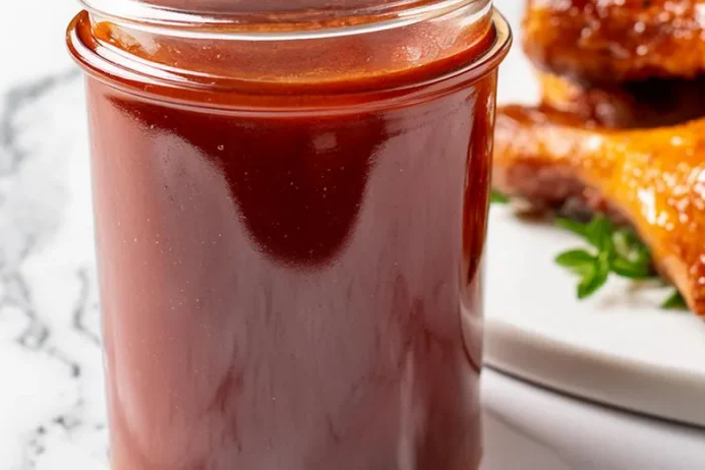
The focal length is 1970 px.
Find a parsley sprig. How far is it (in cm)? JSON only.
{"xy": [604, 254], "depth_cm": 43.3}
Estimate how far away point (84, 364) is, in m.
0.421
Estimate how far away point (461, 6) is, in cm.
33.1
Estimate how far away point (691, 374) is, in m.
0.394
